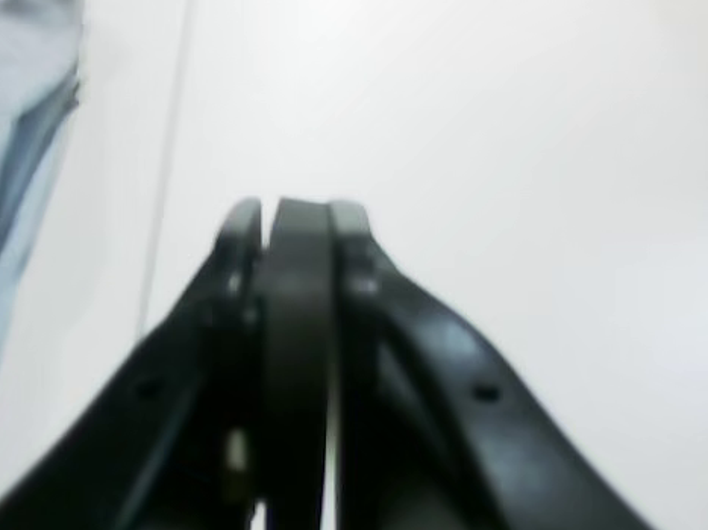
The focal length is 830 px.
Question: How far from the camera would you say pixel (75, 241) is?
A: 23.5 inches
B: 9.4 inches
C: 37.2 inches
D: 14.9 inches
Answer: B

Question: What's the distance between pixel (555, 465) and pixel (623, 458)?
A: 3.6 inches
B: 15.8 inches
C: 1.7 inches
D: 7.6 inches
Answer: D

Question: Distance between pixel (75, 241) and pixel (646, 408) please
A: 10.7 inches
B: 4.8 inches
C: 7.2 inches
D: 16.1 inches
Answer: C

Question: What's the extra depth of pixel (646, 408) beyond pixel (76, 344)?
A: 0.4 inches
B: 1.1 inches
C: 1.8 inches
D: 0.7 inches
Answer: C

Question: how far away is pixel (555, 465) from the camera in this shot
A: 2.8 inches
B: 3.9 inches
Answer: A

Question: please estimate depth for pixel (400, 35)
A: 83.8 inches
B: 24.9 inches
C: 13.6 inches
D: 45.7 inches
Answer: C

Question: How far is pixel (97, 194) from me, looking through this camera?
A: 10.0 inches
B: 46.2 inches
C: 21.4 inches
D: 4.6 inches
Answer: A

Question: What depth does the camera see pixel (623, 458) at?
A: 5.0 inches
B: 36.9 inches
C: 19.0 inches
D: 9.8 inches
Answer: D

